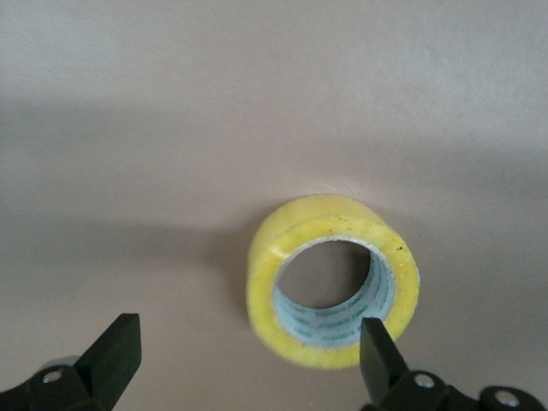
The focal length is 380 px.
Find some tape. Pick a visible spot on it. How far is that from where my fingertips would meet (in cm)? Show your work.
Where the fingertips would meet: pixel (251, 337), depth ≈ 16.4 cm
Tape: pixel (317, 338), depth ≈ 25.6 cm
Forward = object depth − fingertip depth = 25.6 − 16.4 = 9.2 cm
Right of the fingertips ≈ 4.0 cm
Down from the fingertips ≈ 3.6 cm
Distance = √(forward² + right² + down²) = √(9.2² + 4.0² + 3.6²) = 10.7 cm
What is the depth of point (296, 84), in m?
0.248
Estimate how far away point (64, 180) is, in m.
0.256
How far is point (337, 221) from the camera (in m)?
0.225
